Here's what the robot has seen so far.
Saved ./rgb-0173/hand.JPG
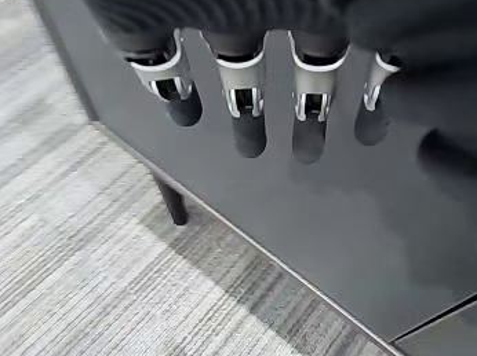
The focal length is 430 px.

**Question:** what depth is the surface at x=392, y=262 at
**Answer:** 306 mm

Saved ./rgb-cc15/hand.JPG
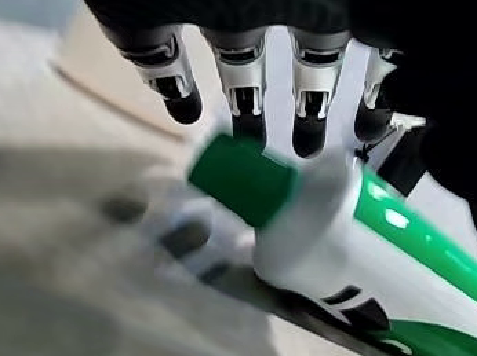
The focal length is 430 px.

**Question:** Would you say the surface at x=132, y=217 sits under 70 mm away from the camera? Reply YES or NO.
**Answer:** NO

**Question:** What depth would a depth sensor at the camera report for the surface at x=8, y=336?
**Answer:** 86 mm

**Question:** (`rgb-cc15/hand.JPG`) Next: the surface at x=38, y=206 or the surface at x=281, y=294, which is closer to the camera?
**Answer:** the surface at x=38, y=206

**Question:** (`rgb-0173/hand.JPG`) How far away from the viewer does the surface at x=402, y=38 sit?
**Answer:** 62 mm

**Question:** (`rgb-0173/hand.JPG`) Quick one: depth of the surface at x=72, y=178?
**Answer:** 796 mm

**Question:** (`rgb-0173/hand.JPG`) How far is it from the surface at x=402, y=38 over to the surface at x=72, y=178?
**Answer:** 796 mm

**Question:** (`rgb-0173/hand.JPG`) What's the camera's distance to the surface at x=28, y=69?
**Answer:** 918 mm

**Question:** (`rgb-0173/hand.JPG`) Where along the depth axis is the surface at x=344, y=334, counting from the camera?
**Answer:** 641 mm

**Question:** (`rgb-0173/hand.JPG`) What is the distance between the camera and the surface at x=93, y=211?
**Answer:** 760 mm

